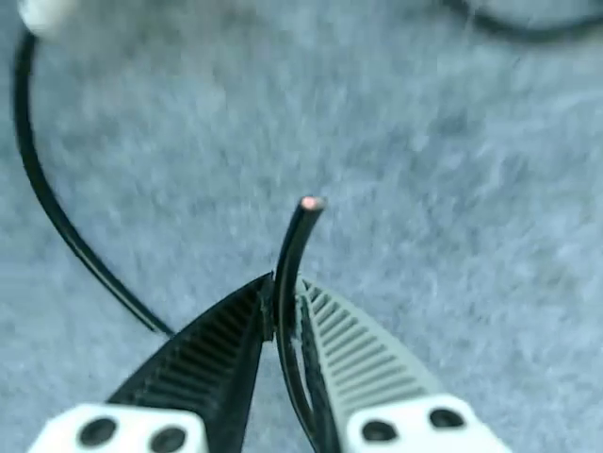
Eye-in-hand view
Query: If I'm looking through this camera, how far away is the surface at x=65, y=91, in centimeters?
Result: Looks like 14.3 centimeters.
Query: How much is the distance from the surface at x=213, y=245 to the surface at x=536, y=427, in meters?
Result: Looks like 0.145 meters.
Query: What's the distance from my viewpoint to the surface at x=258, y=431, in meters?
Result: Estimated at 0.174 meters.
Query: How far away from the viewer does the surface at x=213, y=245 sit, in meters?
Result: Somewhere near 0.155 meters.
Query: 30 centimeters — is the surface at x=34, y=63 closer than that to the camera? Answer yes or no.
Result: yes
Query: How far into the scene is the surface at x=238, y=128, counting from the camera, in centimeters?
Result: Approximately 14.4 centimeters.
